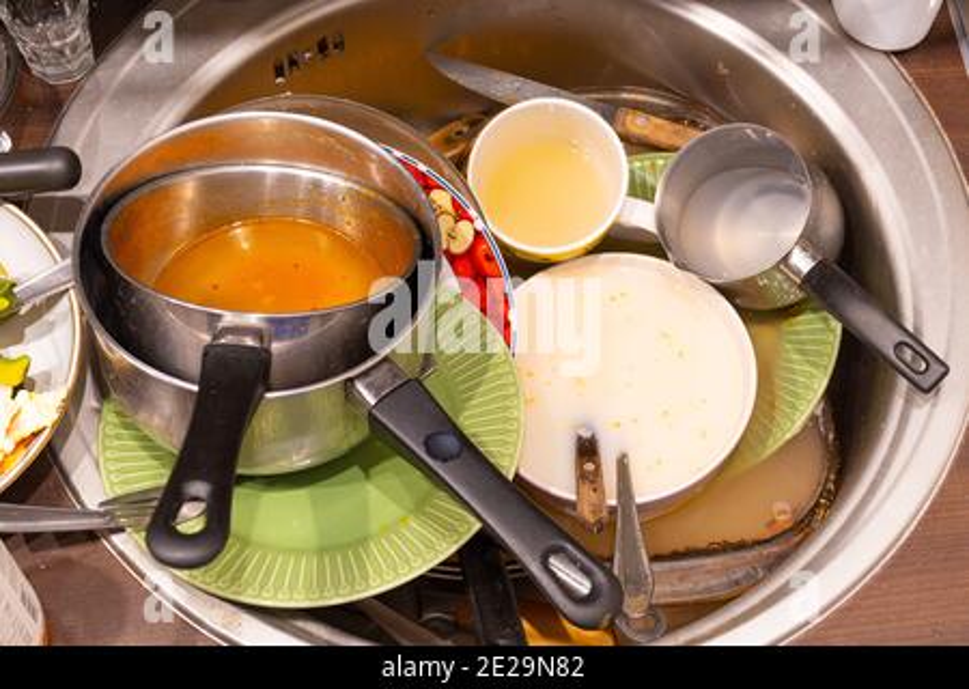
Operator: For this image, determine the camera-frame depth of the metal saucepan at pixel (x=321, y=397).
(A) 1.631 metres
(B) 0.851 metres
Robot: B
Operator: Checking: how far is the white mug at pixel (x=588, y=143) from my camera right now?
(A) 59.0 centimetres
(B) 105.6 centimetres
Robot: B
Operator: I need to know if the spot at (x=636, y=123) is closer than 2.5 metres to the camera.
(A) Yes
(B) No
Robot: A
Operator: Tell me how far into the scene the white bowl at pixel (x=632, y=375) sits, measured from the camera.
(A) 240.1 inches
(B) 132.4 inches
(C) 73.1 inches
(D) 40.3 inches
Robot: D
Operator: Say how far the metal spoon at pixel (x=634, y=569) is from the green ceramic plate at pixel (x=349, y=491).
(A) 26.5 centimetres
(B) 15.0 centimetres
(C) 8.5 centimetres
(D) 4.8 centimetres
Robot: B
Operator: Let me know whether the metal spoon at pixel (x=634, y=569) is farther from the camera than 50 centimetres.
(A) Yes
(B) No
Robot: A
